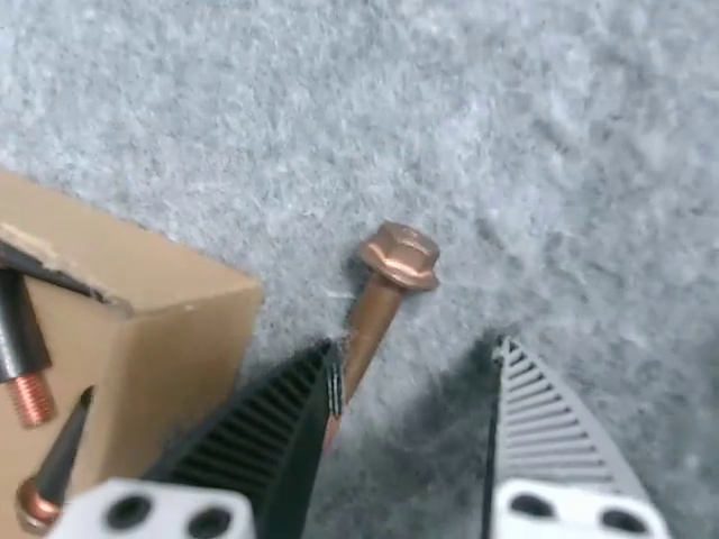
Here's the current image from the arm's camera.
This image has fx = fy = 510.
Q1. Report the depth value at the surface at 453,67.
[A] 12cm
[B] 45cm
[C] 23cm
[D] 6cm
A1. A

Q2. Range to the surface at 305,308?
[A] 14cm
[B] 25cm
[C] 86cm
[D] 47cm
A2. A

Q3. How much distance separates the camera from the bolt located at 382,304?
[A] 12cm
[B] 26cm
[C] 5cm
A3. A

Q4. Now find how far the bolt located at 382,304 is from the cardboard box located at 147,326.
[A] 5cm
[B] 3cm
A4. A

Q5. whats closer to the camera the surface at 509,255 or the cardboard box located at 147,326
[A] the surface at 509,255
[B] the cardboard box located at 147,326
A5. B

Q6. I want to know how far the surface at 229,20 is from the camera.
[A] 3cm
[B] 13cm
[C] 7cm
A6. B

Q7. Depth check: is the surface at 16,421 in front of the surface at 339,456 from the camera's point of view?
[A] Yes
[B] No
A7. B

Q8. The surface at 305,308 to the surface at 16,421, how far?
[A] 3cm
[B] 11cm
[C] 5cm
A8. B

